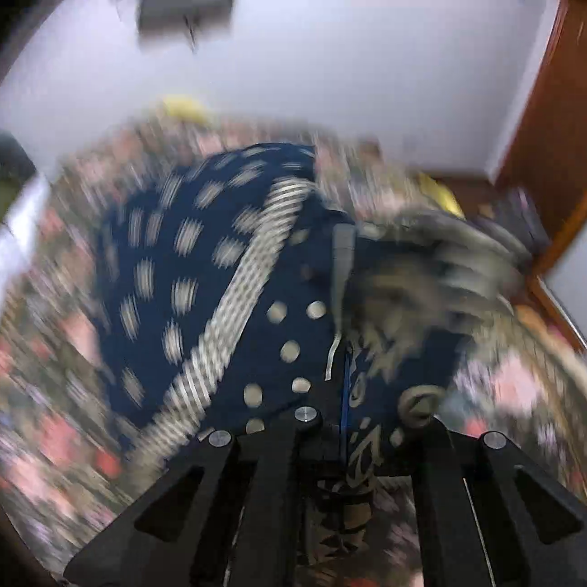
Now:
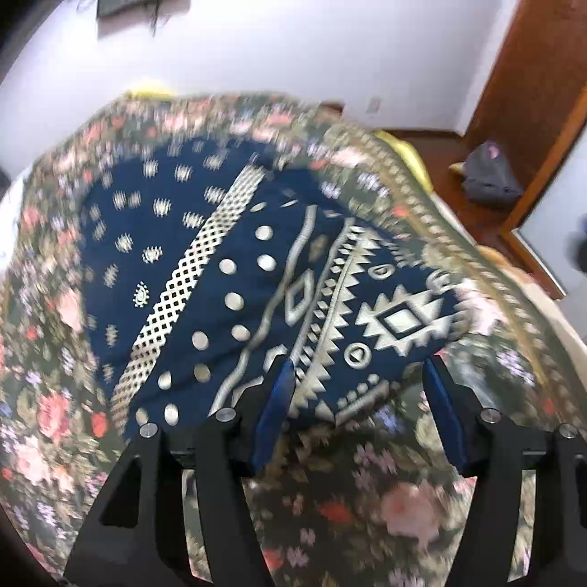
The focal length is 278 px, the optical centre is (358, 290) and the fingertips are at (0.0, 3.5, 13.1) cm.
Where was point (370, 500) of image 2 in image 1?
[402, 574]
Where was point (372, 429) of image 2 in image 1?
[408, 510]
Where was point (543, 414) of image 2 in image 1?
[572, 486]
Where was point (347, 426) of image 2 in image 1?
[385, 507]
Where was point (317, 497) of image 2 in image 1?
[348, 572]
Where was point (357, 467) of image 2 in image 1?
[390, 545]
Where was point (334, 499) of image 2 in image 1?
[364, 575]
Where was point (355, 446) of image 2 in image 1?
[390, 526]
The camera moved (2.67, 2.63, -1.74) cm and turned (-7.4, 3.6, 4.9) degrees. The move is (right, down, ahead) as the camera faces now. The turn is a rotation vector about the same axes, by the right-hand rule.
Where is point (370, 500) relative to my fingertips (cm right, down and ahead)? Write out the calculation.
Same point in image 1: (402, 574)
Lens distortion: too large to triangulate
Estimated depth ≈ 14.5 cm
Right of the camera ≈ 0.8 cm
Down from the camera ≈ 13.9 cm
Offset = (right, down, depth) - fingertips = (0.8, 13.9, 14.5) - (0.0, 3.5, 13.1) = (0.8, 10.4, 1.4) cm
Is that point where the fingertips would close? no
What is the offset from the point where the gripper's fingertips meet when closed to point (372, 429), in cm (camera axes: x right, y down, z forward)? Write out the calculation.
Same point in image 1: (408, 510)
Lens distortion: too large to triangulate
Estimated depth ≈ 17.5 cm
Right of the camera ≈ 1.0 cm
Down from the camera ≈ 9.6 cm
Offset = (right, down, depth) - fingertips = (1.0, 9.6, 17.5) - (0.0, 3.5, 13.1) = (1.0, 6.1, 4.4) cm
Is that point where the fingertips would close? no
